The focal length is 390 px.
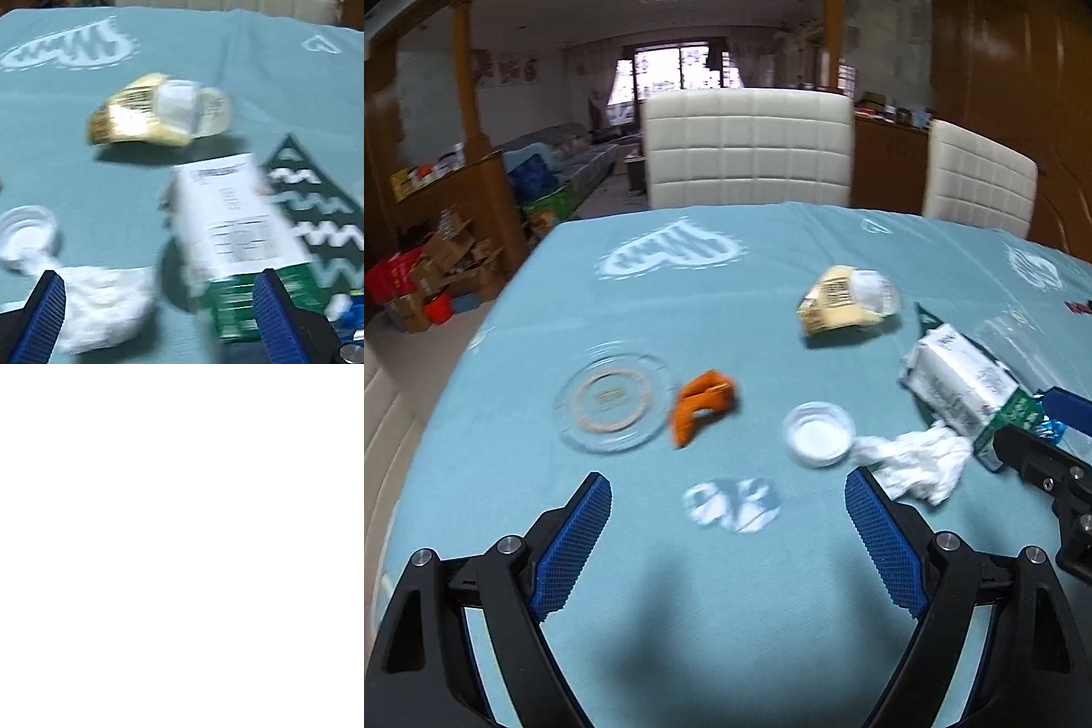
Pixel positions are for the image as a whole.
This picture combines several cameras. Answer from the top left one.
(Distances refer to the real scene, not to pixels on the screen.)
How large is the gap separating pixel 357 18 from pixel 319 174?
70.42 inches

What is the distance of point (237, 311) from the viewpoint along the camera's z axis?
0.141 metres

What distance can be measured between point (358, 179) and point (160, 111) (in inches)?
5.69

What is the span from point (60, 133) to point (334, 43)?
0.333 meters

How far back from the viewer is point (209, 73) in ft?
1.168

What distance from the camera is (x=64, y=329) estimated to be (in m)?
0.153

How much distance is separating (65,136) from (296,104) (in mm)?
192

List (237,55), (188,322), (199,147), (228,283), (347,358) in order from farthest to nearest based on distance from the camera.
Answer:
(237,55) → (199,147) → (188,322) → (228,283) → (347,358)

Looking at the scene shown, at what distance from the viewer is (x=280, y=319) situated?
95mm

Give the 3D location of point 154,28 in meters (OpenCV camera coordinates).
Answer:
(-0.031, -0.188, 0.447)

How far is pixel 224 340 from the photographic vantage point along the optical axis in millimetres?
134

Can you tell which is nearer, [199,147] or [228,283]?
[228,283]

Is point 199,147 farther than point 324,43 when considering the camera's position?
No

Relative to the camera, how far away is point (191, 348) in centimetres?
16.9

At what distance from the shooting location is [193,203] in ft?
0.598

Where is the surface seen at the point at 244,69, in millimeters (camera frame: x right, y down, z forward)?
(62, -110, 363)

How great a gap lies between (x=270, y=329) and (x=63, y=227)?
0.513 ft

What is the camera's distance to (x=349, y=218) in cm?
22.5

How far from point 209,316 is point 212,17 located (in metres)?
0.423

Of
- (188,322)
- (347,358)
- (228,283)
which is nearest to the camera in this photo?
(347,358)

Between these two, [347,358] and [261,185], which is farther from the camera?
[261,185]

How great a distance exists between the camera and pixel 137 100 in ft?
0.838

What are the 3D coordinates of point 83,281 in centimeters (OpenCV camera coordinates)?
(-4.5, 4.5, 16.8)
